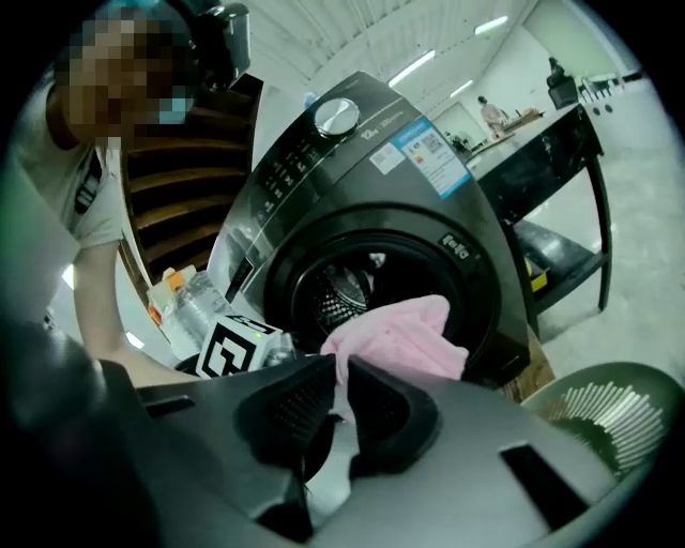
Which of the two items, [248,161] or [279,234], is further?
[248,161]

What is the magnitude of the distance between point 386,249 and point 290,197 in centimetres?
17.4

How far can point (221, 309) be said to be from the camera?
2.302 feet

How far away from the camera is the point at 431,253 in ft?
0.773

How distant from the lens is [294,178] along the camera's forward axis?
8.72 inches

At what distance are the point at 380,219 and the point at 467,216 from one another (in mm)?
129

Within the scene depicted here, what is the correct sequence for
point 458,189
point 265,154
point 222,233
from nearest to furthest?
point 458,189 < point 265,154 < point 222,233

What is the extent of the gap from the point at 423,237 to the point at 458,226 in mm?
55

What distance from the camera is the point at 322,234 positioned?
0.832 ft

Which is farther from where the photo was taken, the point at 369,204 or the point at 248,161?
the point at 248,161

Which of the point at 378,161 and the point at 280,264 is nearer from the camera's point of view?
the point at 378,161

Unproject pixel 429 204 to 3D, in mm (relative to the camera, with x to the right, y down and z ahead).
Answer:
(115, -95, 198)

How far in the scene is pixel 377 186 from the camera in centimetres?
20.5

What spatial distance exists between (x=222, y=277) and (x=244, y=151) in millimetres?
1703

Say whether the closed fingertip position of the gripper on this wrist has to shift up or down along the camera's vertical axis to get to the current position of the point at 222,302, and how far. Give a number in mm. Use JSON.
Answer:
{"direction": "down", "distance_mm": 97}

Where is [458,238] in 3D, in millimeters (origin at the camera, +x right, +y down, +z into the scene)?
(171, -55, 214)

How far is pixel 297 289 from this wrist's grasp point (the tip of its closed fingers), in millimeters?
226

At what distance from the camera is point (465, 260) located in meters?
0.227

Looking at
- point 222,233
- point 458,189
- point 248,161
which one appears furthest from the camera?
point 248,161

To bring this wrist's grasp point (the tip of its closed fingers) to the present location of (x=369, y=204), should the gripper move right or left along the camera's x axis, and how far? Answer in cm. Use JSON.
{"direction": "right", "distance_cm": 4.1}

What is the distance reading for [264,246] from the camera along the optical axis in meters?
0.274

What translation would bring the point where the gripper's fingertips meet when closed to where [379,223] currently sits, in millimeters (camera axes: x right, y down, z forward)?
(56, -129, 125)

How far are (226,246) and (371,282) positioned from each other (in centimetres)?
60.8

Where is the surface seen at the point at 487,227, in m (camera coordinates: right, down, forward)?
(0.217, -0.072, 0.196)

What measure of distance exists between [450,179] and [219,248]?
1.518ft

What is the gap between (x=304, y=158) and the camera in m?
0.209

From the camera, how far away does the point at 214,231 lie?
1304 mm
